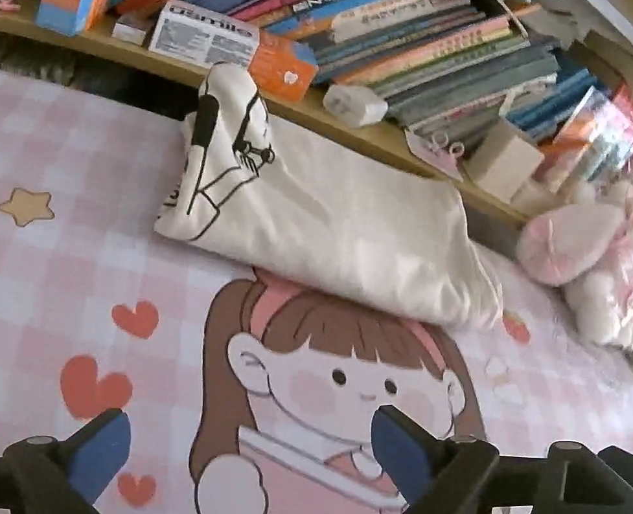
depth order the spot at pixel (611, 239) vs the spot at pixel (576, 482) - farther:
spot at pixel (611, 239)
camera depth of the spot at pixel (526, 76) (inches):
18.1
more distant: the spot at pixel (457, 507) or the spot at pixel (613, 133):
spot at pixel (613, 133)
